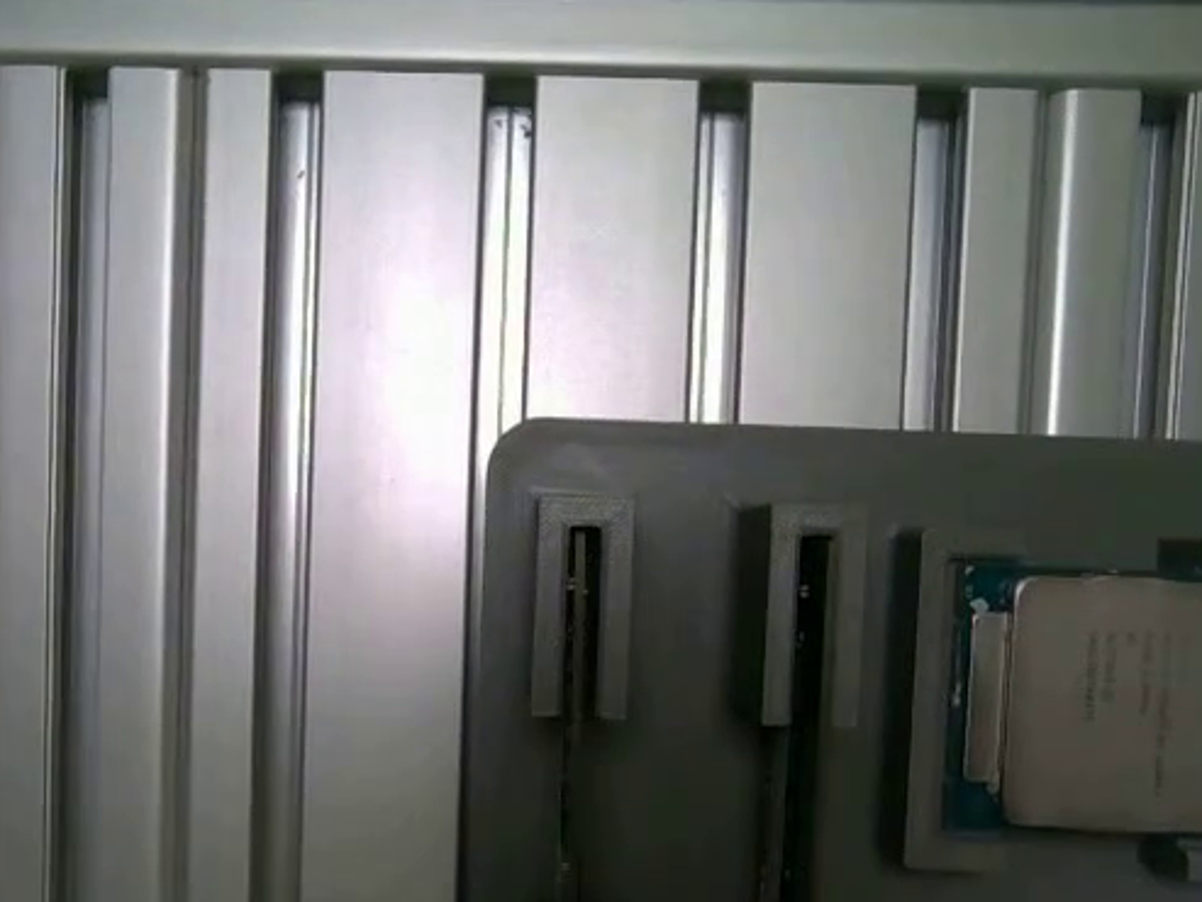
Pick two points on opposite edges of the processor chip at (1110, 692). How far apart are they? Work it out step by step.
Actual size ≈ 4.3 cm
Edge pixels: (1104, 832), (1116, 571)
Size in the image = √((1116 - 1104)² + (832 - 571)²) = 261 px
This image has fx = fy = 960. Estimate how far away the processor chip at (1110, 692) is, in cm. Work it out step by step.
Depth = focal length · actual size / size in the image = 960 · 4.3 / 261 = 15.8 cm
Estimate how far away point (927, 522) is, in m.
0.168
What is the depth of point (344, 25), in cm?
17.3
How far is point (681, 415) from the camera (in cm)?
17.4
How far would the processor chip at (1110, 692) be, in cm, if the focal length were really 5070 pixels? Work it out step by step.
Depth = focal length · actual size / size in the image = 5070 · 4.3 / 261 = 83.5 cm
